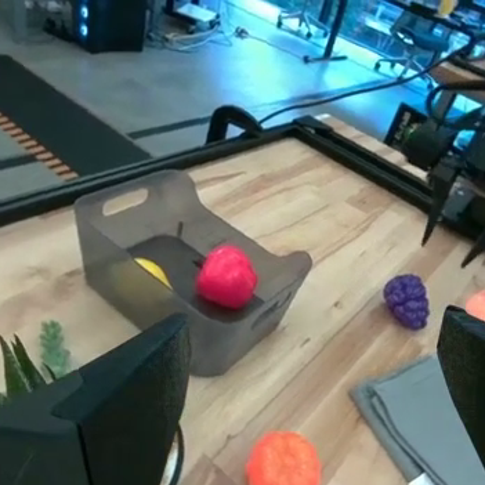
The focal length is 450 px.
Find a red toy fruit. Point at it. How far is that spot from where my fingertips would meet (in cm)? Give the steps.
Where the fingertips would meet: at (312, 331), depth ≈ 11.0 cm
Red toy fruit: at (228, 277), depth ≈ 42.6 cm
Ahead = object depth − fingertip depth = 42.6 − 11.0 = 31.6 cm
Right of the fingertips ≈ -5.0 cm
Down from the fingertips ≈ 0.4 cm
Straight-line distance = √(ahead² + right² + down²) = √(31.6² + (-5.0)² + 0.4²) = 32.0 cm
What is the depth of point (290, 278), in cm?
44.1
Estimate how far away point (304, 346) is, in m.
0.449
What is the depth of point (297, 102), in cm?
380.4
